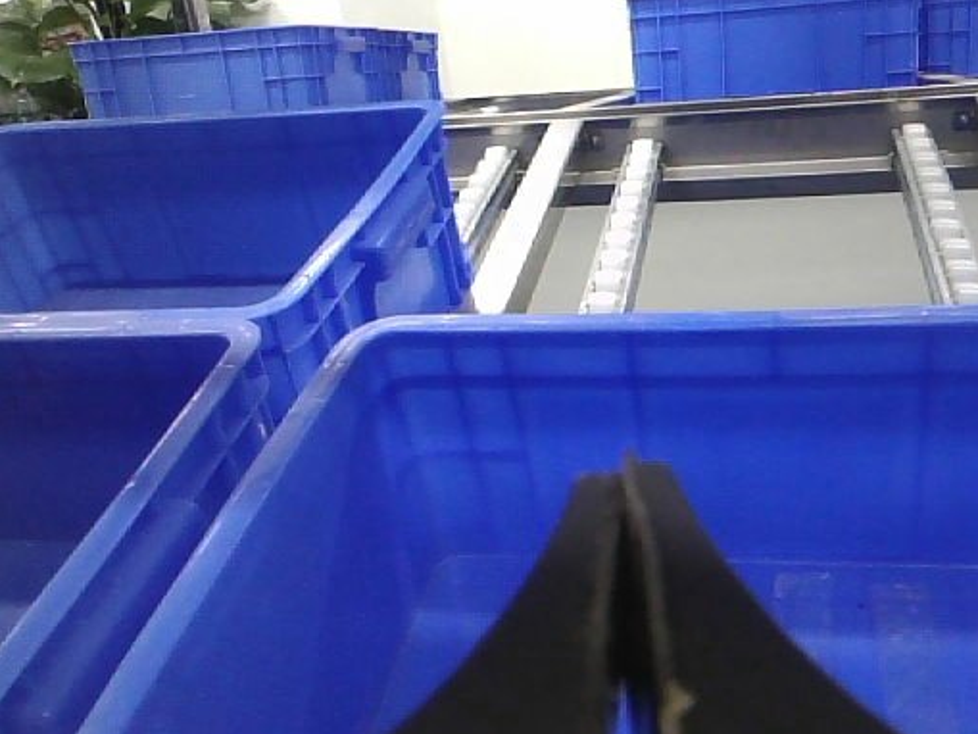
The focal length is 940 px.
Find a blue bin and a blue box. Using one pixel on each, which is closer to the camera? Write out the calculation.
Blue bin: at (967, 500), depth ≈ 47.4 cm
Blue box: at (827, 35), depth ≈ 134.2 cm
Comparison: 47.4 < 134.2
Answer: blue bin
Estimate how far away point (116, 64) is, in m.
1.497
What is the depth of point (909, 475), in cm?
47.1
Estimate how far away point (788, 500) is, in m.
0.490
